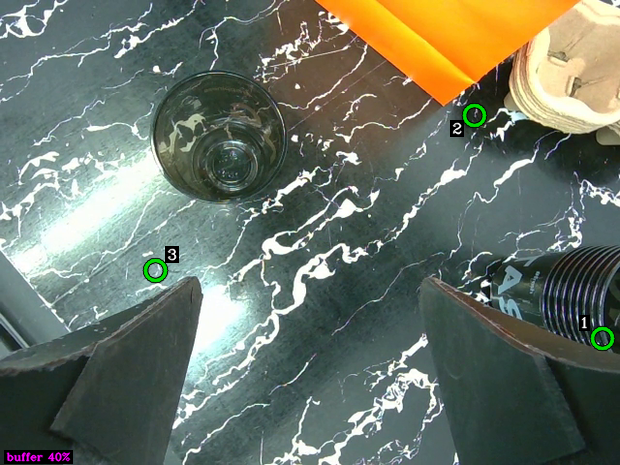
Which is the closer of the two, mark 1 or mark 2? Mark 1 is nearer the lens.
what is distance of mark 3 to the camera It's roughly 33.0 cm from the lens.
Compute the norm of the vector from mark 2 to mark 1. approx 23.4 cm
